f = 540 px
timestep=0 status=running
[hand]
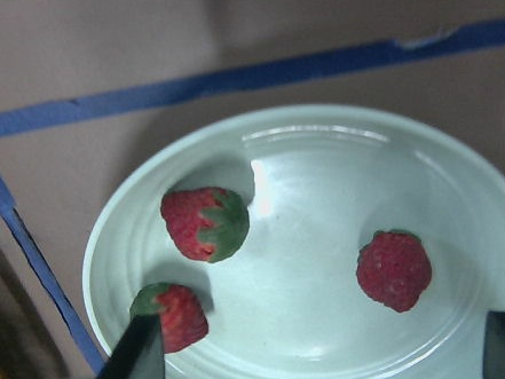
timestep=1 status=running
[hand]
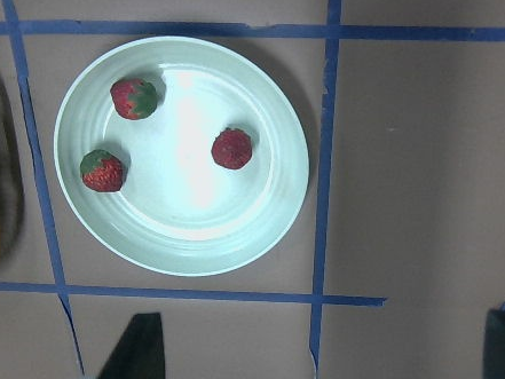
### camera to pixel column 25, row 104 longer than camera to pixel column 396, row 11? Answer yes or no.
Yes

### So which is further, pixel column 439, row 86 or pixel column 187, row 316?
Pixel column 187, row 316

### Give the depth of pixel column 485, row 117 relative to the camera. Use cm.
40 cm

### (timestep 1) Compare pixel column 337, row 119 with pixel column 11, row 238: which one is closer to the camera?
Pixel column 337, row 119

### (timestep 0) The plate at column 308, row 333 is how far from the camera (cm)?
27 cm

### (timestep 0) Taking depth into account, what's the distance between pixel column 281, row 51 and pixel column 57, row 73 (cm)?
8 cm

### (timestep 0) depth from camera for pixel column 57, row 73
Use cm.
20 cm

